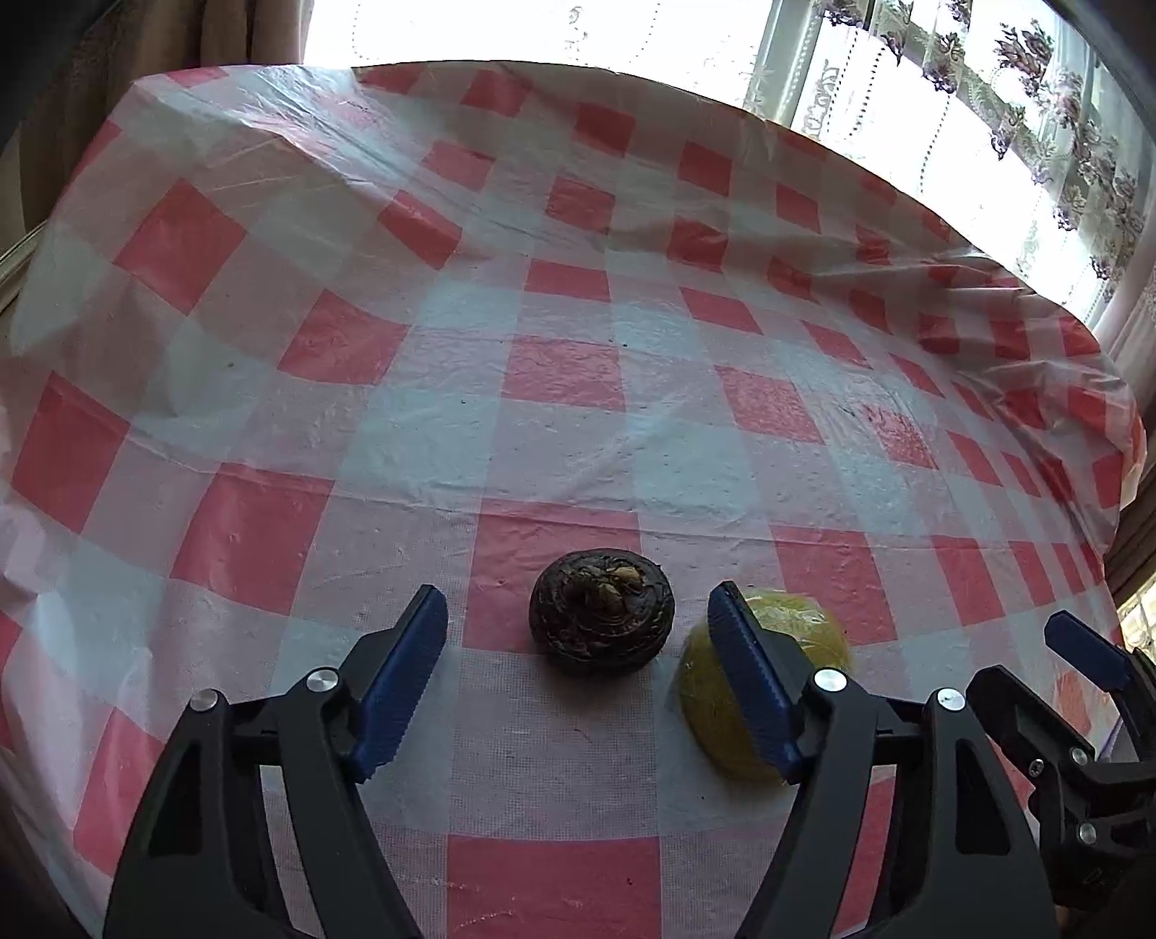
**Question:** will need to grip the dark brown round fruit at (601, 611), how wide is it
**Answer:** Approximately 0.040 metres.

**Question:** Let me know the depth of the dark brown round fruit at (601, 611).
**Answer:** Approximately 0.114 metres.

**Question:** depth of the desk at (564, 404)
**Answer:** Maybe 0.198 metres.

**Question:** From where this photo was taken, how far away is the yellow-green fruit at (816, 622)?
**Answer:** It's about 0.113 metres away.

